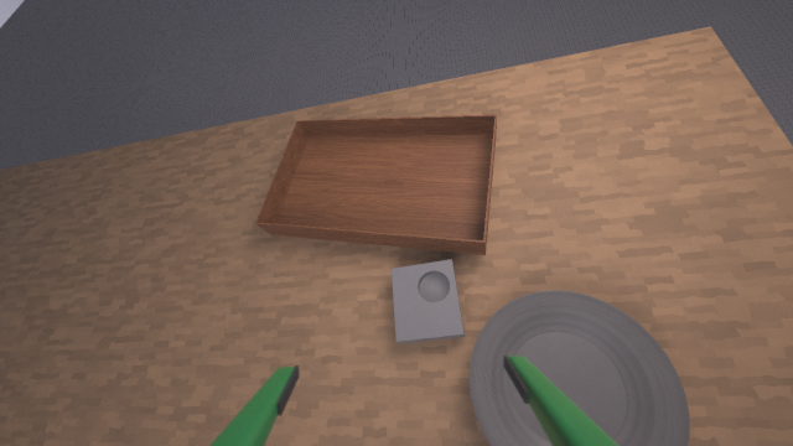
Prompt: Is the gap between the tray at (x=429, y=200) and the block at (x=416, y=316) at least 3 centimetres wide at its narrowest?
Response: no

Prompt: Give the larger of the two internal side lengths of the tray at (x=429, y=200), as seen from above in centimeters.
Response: 33

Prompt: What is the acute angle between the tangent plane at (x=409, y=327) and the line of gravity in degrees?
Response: 90

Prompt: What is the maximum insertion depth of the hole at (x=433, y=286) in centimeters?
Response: 1

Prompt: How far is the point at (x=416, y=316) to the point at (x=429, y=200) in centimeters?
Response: 17

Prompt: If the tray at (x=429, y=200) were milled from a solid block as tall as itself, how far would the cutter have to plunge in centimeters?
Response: 4

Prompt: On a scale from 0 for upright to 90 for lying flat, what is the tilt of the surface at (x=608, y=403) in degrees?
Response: 90

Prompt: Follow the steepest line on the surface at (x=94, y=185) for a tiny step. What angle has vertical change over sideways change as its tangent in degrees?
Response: 0

